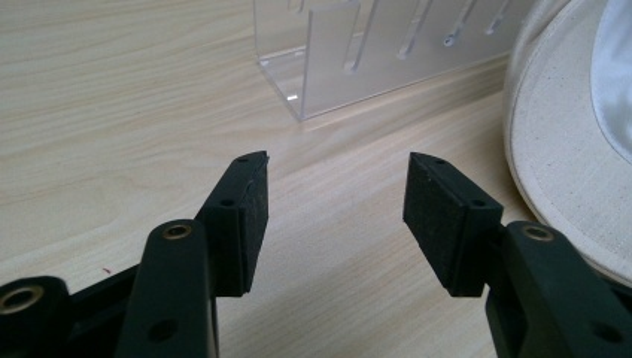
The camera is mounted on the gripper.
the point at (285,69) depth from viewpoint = 8.6 inches
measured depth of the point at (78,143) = 6.6 inches
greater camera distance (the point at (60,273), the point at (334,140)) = The point at (334,140)
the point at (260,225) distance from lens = 3.8 inches
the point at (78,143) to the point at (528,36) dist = 9.3 inches
